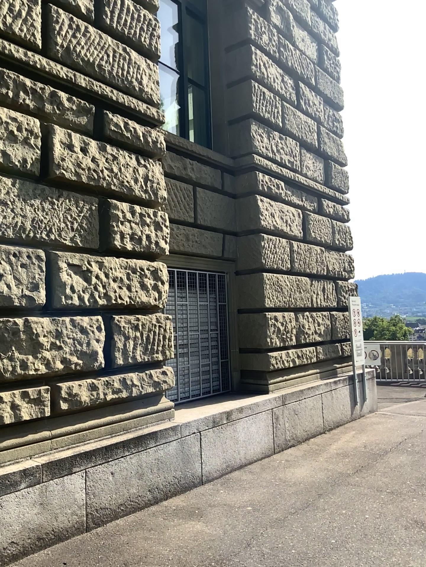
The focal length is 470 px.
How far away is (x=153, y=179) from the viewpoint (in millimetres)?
4559

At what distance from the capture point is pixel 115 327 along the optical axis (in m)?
4.02

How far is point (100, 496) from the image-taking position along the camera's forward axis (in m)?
3.56

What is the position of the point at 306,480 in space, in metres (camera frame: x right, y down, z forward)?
(0.90, 1.96, 4.54)

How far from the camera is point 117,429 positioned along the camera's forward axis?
3936mm

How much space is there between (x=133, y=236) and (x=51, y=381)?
145 cm

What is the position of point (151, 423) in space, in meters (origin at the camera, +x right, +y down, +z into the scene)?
(-0.55, 1.31, 4.24)

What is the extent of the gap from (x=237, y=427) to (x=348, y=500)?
1.34 meters

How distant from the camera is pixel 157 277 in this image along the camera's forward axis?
14.6ft

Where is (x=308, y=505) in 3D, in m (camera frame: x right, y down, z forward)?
(0.80, 1.90, 3.93)

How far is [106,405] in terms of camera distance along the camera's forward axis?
3875 mm

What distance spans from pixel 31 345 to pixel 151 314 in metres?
1.21

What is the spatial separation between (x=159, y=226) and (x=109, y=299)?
37.5 inches

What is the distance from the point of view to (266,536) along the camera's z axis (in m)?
3.34

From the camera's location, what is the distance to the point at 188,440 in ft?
14.4

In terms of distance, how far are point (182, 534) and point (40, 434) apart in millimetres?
1244

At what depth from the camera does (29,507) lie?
311 centimetres
